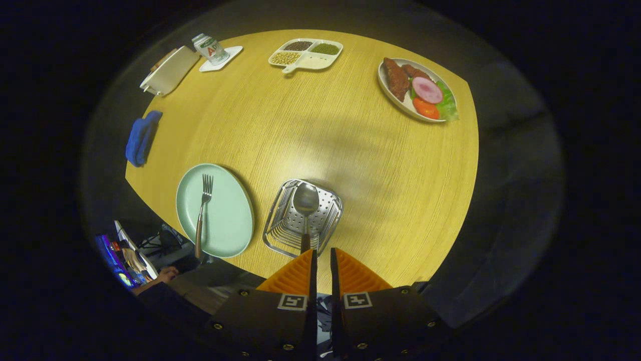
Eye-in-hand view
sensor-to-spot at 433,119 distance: 236mm.
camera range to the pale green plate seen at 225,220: 277mm.
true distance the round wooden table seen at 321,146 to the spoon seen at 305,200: 110mm.
